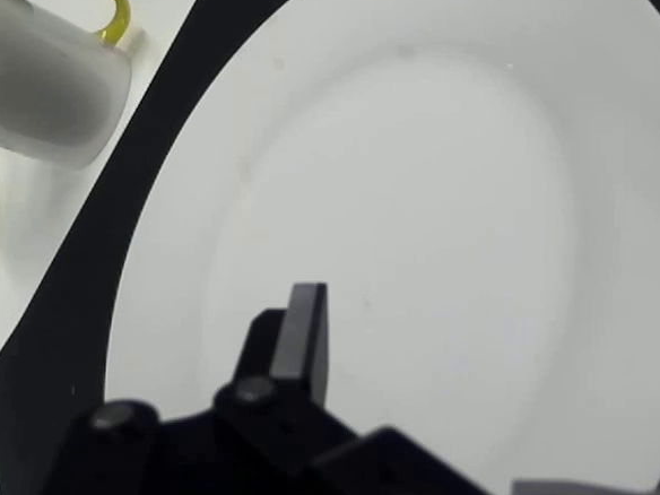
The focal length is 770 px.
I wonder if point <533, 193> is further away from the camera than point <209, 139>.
no
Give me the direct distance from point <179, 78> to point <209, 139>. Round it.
10 cm
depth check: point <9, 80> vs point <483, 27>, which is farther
point <9, 80>
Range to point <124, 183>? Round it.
41 cm
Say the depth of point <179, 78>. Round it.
41 cm
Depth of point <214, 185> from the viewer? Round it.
32 cm
